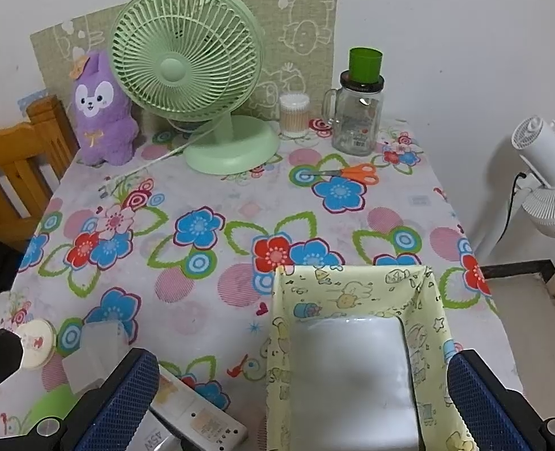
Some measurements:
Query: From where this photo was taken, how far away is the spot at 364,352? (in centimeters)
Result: 35.2 centimeters
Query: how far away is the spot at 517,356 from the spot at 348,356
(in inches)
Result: 43.4 inches
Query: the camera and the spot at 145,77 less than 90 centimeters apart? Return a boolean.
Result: True
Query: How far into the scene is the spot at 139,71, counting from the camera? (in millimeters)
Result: 414 millimeters
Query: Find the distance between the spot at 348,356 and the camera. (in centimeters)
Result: 35.0 centimeters
